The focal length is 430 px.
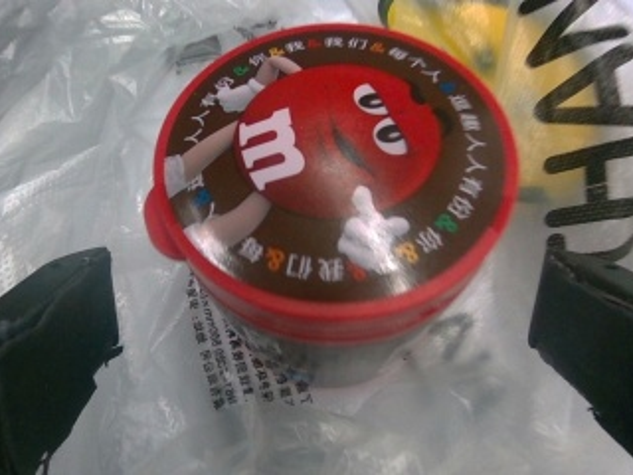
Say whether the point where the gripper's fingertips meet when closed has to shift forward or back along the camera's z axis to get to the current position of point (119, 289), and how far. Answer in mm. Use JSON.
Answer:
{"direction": "forward", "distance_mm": 19}

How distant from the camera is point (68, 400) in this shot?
0.216ft

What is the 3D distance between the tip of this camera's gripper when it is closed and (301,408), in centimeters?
4.4

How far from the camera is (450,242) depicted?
66 mm

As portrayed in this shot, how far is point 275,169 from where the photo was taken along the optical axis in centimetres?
7.0

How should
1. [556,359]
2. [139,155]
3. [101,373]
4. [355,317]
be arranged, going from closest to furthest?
[355,317] < [556,359] < [101,373] < [139,155]

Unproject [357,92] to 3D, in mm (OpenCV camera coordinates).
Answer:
(7, -26, 77)

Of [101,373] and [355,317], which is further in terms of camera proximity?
[101,373]

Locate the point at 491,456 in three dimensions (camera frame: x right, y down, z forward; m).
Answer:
(0.044, 0.055, 0.111)

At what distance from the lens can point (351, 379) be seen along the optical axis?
0.375 feet

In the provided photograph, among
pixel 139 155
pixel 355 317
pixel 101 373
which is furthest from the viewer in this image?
pixel 139 155

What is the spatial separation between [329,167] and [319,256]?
1.5 cm

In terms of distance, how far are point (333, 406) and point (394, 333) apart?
0.062 meters

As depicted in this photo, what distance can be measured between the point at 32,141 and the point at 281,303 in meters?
0.100

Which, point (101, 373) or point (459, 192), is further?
point (101, 373)

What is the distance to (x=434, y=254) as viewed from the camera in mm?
65

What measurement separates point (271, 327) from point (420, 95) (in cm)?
4.8

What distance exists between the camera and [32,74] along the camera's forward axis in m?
0.128

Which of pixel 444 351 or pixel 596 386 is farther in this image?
pixel 444 351

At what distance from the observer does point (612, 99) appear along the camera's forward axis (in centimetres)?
12.9

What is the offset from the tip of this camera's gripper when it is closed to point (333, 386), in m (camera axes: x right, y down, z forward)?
(0.004, 0.036, 0.010)

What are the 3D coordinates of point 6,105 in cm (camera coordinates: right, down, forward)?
(-9.1, -3.9, 11.9)

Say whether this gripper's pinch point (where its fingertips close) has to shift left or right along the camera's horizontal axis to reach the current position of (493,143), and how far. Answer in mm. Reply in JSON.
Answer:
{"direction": "right", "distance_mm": 29}

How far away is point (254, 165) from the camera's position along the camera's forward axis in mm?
71

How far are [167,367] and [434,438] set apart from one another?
0.079m

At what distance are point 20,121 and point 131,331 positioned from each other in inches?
2.76

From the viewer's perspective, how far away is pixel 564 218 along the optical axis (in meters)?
0.130
